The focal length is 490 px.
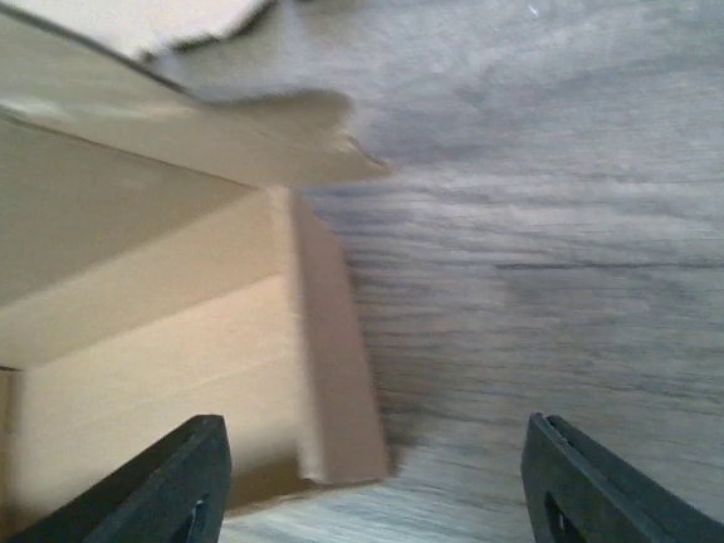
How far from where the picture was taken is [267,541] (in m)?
0.17

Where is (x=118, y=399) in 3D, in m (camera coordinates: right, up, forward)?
(-0.108, -0.056, 0.217)

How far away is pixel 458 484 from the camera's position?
154 millimetres

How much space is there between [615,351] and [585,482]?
3.69 inches

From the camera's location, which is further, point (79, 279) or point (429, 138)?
point (429, 138)

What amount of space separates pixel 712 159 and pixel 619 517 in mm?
146

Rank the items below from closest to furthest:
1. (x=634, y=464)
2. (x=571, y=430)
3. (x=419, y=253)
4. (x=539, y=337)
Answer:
(x=571, y=430)
(x=634, y=464)
(x=539, y=337)
(x=419, y=253)

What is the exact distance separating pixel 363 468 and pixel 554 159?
128mm

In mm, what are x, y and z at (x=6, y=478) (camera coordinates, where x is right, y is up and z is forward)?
(-162, -95, 225)

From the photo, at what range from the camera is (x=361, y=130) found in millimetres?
220

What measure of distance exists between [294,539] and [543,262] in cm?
12.8

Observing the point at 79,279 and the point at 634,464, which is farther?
the point at 79,279

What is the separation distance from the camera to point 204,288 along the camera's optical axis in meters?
0.21

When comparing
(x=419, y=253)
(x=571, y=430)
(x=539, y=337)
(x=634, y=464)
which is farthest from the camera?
(x=419, y=253)

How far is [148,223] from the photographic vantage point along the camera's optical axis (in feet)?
0.49

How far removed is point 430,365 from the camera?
171 mm

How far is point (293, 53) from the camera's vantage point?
256 mm

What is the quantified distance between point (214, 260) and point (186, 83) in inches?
5.83

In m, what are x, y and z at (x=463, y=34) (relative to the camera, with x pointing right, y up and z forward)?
(0.045, 0.106, 0.217)

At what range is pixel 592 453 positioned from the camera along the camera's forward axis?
0.07 meters

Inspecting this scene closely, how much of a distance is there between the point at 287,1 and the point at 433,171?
15.2 cm

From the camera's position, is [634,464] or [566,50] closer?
[634,464]

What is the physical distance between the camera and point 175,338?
0.22 m
